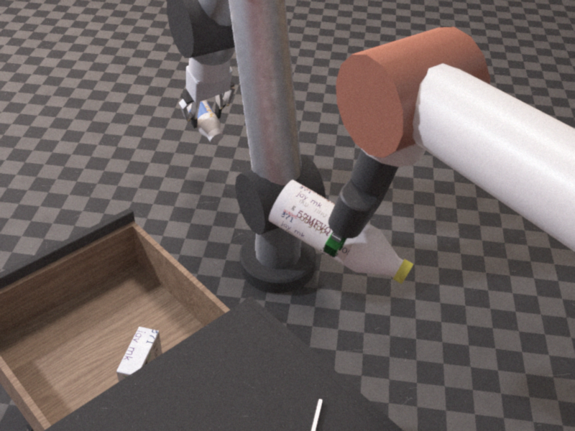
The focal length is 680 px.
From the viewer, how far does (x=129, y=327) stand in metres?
0.992

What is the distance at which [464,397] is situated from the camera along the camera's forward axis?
1.072 meters

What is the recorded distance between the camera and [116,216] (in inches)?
40.31

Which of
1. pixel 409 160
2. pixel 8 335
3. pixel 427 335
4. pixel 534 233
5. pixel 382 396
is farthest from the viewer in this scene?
pixel 534 233

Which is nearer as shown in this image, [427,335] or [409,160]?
[409,160]

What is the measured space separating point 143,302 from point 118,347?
87mm

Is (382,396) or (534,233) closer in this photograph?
(382,396)

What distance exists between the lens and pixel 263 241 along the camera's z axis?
46.62 inches

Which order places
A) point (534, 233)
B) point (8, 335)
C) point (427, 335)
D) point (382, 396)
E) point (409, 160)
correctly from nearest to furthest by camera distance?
1. point (409, 160)
2. point (8, 335)
3. point (382, 396)
4. point (427, 335)
5. point (534, 233)

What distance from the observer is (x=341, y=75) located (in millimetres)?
709

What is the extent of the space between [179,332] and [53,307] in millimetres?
194

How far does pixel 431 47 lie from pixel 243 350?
16.40 inches

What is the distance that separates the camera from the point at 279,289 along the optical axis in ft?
3.966

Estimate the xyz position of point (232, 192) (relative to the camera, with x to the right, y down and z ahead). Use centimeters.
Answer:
(-11.5, -4.9, 142.6)

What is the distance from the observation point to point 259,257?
4.016 feet

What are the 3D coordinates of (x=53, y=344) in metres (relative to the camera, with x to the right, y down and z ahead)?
(-0.331, 0.183, 0.965)

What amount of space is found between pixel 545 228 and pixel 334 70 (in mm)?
1327

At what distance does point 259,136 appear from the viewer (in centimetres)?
106.5

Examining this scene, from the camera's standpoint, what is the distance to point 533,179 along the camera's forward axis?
542 mm

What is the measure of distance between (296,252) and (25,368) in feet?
1.603

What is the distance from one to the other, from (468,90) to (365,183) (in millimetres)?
196

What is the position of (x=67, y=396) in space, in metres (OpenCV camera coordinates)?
(-0.291, 0.240, 0.903)

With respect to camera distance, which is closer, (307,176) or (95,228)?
(95,228)
